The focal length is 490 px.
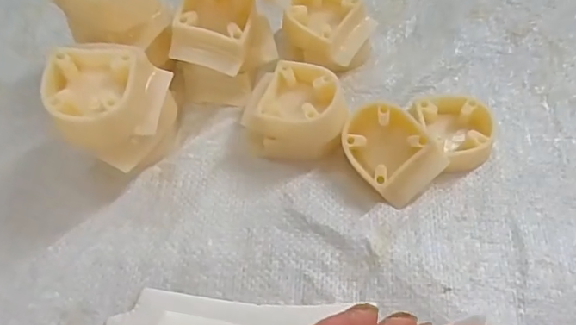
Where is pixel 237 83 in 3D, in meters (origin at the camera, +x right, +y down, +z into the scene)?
(-0.035, -0.055, 0.337)

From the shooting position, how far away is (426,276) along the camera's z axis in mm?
278

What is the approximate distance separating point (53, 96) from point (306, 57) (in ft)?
0.562

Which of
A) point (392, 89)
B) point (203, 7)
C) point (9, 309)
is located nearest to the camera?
point (9, 309)

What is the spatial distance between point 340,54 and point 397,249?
0.135 meters

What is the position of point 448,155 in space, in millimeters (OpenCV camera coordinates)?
(99, -4, 299)

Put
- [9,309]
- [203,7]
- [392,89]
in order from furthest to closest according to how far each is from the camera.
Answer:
[392,89], [203,7], [9,309]

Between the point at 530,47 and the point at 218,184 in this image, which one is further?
the point at 530,47

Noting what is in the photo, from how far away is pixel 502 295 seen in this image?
0.275 meters

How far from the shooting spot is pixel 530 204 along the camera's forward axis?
11.98 inches

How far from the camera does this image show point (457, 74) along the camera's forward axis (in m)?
0.349

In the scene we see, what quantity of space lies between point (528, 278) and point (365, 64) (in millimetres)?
179

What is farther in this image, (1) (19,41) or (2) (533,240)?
(1) (19,41)

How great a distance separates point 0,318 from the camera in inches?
10.52

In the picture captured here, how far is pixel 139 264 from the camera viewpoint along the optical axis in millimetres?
285

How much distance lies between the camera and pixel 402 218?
298 mm

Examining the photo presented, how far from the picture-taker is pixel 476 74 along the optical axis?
1.148 ft

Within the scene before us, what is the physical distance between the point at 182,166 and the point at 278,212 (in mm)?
70

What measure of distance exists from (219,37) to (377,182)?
0.131 m

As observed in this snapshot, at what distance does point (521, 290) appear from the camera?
277 millimetres

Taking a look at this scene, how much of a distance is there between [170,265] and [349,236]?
0.106 m

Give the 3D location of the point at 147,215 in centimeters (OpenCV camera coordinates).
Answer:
(-8.6, 3.3, 30.0)
